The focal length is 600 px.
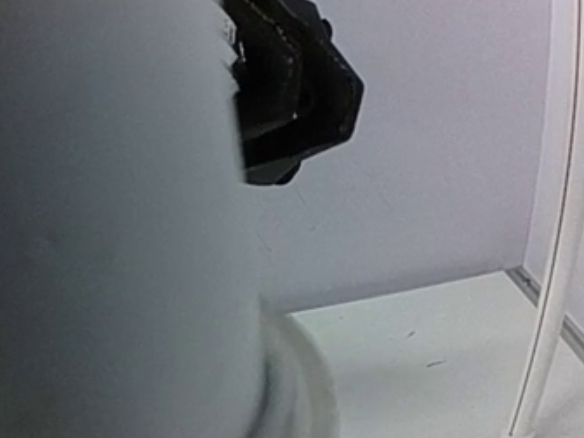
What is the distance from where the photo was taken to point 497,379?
0.69m

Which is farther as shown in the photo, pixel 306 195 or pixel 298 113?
pixel 306 195

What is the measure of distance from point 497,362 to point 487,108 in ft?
1.10

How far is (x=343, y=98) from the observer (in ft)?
0.47

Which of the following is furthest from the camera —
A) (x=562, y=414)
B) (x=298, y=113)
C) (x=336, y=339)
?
(x=336, y=339)

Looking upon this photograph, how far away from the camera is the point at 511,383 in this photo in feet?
2.25

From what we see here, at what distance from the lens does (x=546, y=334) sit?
0.51 metres

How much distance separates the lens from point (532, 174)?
2.837 feet

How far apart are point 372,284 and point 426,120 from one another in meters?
0.25

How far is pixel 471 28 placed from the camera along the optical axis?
735mm

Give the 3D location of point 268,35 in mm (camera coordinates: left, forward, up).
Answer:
(5, 150, 47)

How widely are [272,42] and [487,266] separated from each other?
84.1 centimetres

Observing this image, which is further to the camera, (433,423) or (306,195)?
(306,195)

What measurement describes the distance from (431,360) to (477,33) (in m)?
0.42

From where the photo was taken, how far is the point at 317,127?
0.15 meters

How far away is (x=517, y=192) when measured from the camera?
87.0cm

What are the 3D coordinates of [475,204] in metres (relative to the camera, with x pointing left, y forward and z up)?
(-0.270, 0.857, 0.023)

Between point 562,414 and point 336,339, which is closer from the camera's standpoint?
point 562,414

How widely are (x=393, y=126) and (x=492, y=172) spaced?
185 millimetres

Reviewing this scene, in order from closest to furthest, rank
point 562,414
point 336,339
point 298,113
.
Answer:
point 298,113 → point 562,414 → point 336,339

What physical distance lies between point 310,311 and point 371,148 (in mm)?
239

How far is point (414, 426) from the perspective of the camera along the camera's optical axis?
0.63 meters

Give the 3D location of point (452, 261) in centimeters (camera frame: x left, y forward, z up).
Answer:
(-24.6, 89.5, -6.3)
